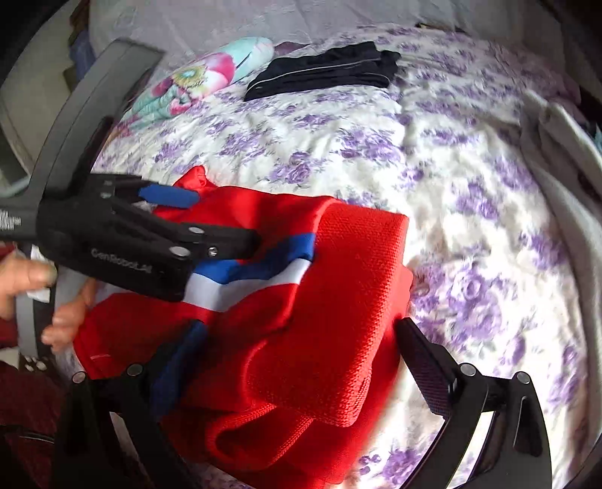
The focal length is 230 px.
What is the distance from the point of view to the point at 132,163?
307 millimetres

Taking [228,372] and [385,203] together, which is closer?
[228,372]

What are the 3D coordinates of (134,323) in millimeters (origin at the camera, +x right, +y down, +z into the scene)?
(-101, 41, 107)

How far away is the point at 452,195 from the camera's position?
0.482 ft

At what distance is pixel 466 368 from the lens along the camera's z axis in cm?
6.2

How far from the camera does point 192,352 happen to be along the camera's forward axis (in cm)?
8.7

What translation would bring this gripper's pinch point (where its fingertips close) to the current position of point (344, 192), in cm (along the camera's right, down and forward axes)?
(2.9, -8.2, 3.1)

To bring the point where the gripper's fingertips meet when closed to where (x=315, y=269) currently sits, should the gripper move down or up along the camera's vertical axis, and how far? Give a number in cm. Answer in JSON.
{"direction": "up", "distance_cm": 3.1}

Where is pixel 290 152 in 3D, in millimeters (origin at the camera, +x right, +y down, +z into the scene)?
(-12, -98, 205)

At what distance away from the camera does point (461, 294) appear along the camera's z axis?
0.107 metres

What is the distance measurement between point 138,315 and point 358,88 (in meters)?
0.406

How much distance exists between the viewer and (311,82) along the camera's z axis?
32.8 cm

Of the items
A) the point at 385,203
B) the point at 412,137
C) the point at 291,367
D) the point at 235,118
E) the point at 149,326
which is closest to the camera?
the point at 291,367

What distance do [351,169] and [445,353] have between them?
0.151 m

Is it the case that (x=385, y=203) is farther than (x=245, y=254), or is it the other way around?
(x=385, y=203)

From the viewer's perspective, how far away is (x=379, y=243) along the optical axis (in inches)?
3.24

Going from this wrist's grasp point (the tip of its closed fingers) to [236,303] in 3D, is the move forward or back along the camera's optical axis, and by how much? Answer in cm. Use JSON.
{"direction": "back", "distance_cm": 3.1}

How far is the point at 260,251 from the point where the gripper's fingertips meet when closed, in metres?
0.047

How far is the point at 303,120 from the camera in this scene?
246 millimetres

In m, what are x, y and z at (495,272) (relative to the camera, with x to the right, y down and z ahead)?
(0.119, 0.010, 0.105)

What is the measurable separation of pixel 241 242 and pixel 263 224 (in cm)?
1.7

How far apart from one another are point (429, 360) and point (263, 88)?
0.467m

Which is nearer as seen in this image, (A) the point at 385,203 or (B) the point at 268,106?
(A) the point at 385,203

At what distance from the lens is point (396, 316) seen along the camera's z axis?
101 millimetres

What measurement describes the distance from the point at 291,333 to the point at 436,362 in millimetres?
56

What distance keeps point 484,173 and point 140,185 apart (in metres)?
0.294

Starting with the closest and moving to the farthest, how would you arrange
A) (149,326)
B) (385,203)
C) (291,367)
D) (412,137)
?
(291,367)
(149,326)
(385,203)
(412,137)
